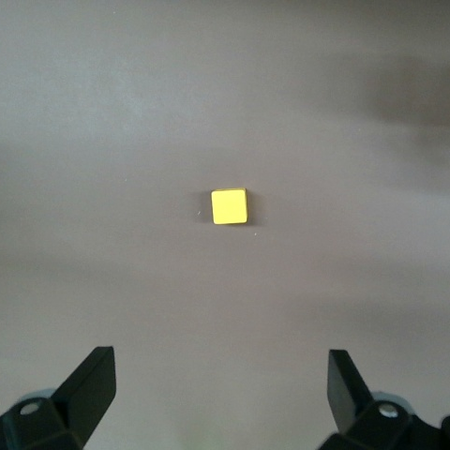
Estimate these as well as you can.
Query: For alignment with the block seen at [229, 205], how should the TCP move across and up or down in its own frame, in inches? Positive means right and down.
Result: [-0.6, -1.8]
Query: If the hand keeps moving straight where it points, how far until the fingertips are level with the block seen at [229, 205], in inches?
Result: 15.3
